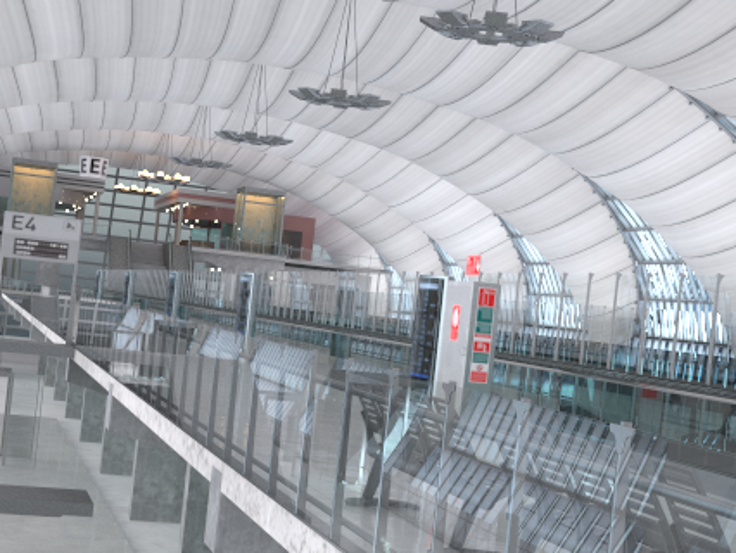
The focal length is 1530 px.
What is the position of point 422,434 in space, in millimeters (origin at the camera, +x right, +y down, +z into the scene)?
(262, 756, 7308)

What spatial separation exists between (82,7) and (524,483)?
57.9 meters

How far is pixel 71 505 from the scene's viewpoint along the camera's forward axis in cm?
2379

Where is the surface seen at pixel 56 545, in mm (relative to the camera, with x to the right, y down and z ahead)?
(-7399, 6390, 36623)

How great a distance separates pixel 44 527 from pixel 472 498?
112 ft

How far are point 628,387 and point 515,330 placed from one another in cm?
798

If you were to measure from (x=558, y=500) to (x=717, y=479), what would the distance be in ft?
3.99

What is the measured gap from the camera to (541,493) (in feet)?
18.9

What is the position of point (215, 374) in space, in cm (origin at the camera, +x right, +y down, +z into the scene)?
(-134, 86, 1347)

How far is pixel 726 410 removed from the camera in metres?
14.2

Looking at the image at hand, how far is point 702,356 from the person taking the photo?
59.0 ft

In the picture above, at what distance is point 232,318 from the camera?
135 feet

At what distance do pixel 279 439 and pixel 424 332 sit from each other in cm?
908

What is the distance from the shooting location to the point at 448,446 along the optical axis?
690 centimetres

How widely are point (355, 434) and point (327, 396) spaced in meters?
0.78

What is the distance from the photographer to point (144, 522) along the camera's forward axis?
42121 millimetres

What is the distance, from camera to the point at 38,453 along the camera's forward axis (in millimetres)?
55158

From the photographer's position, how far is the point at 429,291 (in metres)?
19.5
